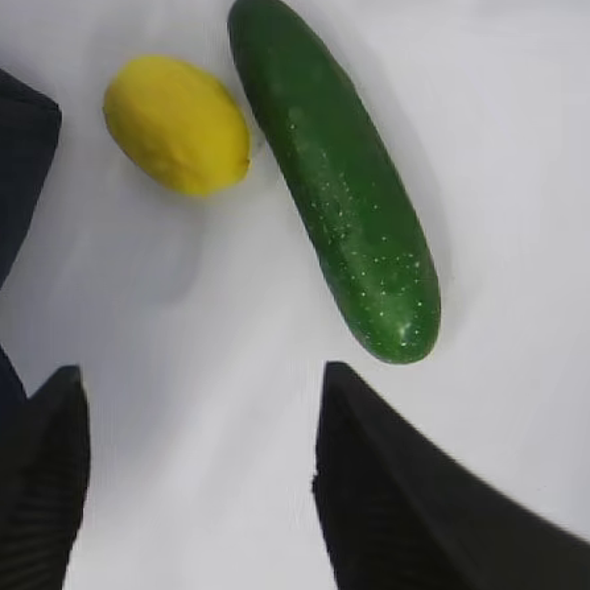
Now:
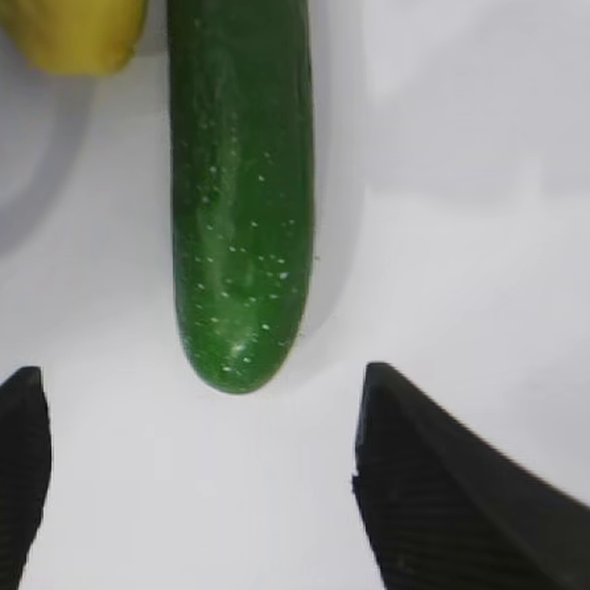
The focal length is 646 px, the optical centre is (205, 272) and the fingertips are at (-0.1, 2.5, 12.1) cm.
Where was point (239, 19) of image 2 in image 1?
[318, 112]
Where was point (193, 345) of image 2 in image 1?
[373, 337]
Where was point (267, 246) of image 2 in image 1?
[398, 249]
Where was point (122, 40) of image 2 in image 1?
[244, 156]
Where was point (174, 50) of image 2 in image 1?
[279, 152]
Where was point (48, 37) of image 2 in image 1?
[198, 173]
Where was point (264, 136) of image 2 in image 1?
[365, 179]
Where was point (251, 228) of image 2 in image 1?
[383, 241]
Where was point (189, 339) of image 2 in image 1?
[368, 334]
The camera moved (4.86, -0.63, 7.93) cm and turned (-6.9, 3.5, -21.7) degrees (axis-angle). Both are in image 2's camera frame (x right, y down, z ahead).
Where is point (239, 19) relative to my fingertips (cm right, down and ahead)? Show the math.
Match in image 1: (318, 112)
Lens distortion: small
Corrected for the turn = (318, 112) rotated by (6.9, -3.5, 21.7) degrees = (348, 79)
Shift in x = 348 - 239 = 109 px
Pixels from centre = 348 - 205 = 143 px
Depth = (focal length · move right - pixels from centre · move ahead) / shift = (646 · 4.86 - 143 · 7.93) / 109 = (3139.56 - 1133.99) / 109 = 2005.57 / 109 = 18.4 cm
Right of the camera = (x - centre x) · depth / focal length = (239 - 205) · 18.4 / 646 = 1.0 cm
Down from the camera = (y - centre y) · depth / focal length = (19 - 272) · 18.4 / 646 = -7.2 cm
From the fingertips = (right, down, depth) - fingertips = (1.0, -7.2, 18.4) - (-0.1, 2.5, 12.1) = (1.1, -9.7, 6.3) cm
Between the fingers? no
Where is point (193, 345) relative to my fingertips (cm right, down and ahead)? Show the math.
Match in image 1: (373, 337)
Lens distortion: small
Corrected for the turn = (373, 337) rotated by (6.9, -3.5, 21.7) degrees = (310, 309)
Shift in x = 310 - 193 = 117 px
Pixels from centre = 310 - 205 = 105 px
Depth = (focal length · move right - pixels from centre · move ahead) / shift = (646 · 4.86 - 105 · 7.93) / 117 = (3139.56 - 832.65) / 117 = 2306.91 / 117 = 19.7 cm
Right of the camera = (x - centre x) · depth / focal length = (193 - 205) · 19.7 / 646 = -0.4 cm
Down from the camera = (y - centre y) · depth / focal length = (345 - 272) · 19.7 / 646 = 2.2 cm
From the fingertips = (right, down, depth) - fingertips = (-0.4, 2.2, 19.7) - (-0.1, 2.5, 12.1) = (-0.3, -0.3, 7.6) cm
Between the fingers? no
